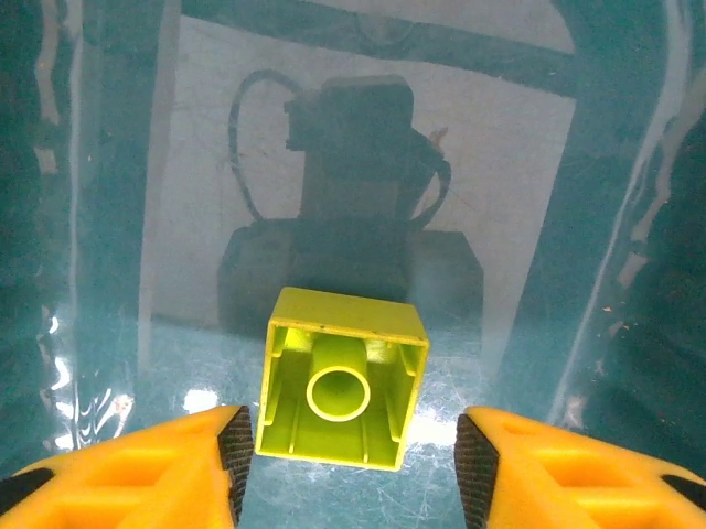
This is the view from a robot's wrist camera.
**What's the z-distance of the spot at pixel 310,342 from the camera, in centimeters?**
About 10.4 centimeters.

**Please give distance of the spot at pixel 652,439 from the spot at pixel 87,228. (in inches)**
About 5.5 inches.

